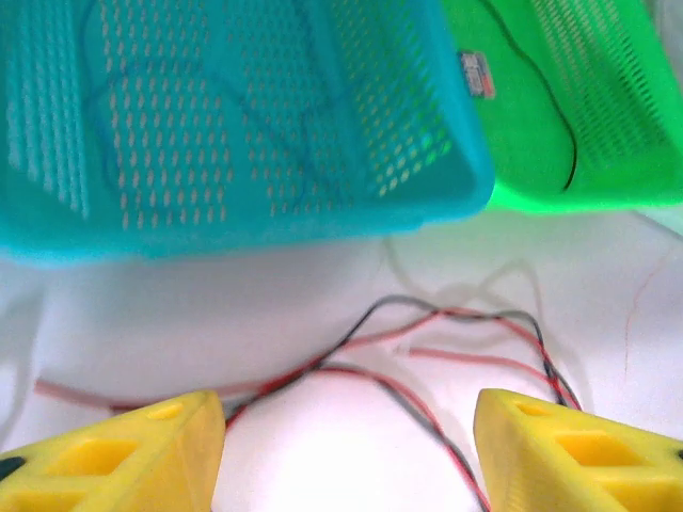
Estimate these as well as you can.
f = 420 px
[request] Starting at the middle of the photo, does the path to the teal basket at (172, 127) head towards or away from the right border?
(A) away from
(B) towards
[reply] A
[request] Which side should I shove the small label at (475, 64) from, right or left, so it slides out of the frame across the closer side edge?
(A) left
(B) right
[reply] A
